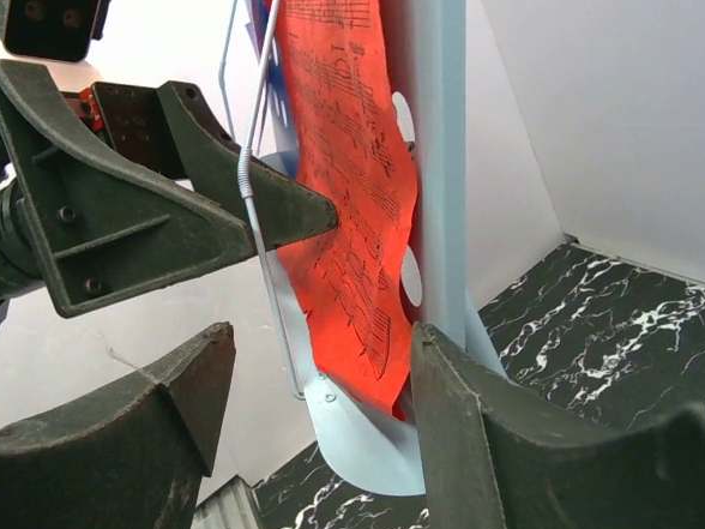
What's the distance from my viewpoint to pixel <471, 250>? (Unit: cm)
Roughly 92.6 cm.
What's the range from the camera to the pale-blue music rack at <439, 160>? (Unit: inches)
I'd say 4.9 in.
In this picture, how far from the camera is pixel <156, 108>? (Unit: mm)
Its depth is about 267 mm.
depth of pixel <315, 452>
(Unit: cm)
Roughly 83.2 cm.
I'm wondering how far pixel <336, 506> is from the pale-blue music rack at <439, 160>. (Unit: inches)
Roughly 28.1 in in a straight line.
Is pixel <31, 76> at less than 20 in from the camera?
Yes.
